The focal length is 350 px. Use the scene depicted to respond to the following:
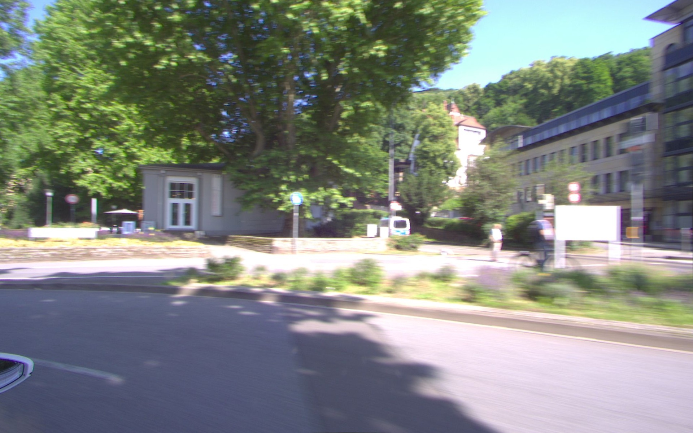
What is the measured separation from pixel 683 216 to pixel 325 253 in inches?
1086

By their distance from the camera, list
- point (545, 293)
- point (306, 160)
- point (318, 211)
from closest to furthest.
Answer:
point (545, 293), point (306, 160), point (318, 211)

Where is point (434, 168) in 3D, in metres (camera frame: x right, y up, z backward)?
(17.45, 10.52, -71.04)

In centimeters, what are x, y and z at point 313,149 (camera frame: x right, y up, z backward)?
(-206, 429, -2160)

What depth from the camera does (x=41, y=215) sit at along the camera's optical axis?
60.4m

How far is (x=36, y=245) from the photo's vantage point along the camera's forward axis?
46.9 ft

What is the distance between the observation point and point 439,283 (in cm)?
836

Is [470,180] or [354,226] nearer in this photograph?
[354,226]

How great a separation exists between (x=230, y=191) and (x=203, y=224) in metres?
3.19

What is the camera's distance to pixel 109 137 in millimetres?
43218

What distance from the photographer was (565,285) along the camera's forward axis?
632 cm

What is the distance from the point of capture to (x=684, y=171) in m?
27.2

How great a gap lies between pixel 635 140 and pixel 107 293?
13.7 meters

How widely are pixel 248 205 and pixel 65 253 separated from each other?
9782 mm

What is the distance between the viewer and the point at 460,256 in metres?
19.2

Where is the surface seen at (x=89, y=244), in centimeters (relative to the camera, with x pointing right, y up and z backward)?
(-1062, -86, -1461)

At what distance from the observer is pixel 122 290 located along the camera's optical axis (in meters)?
8.09

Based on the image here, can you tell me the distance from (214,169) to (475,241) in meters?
22.4

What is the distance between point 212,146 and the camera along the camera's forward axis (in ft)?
84.8

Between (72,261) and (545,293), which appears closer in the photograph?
(545,293)

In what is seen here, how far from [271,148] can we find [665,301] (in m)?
22.8

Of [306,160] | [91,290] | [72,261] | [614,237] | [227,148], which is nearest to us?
[91,290]

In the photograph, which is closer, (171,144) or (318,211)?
(171,144)
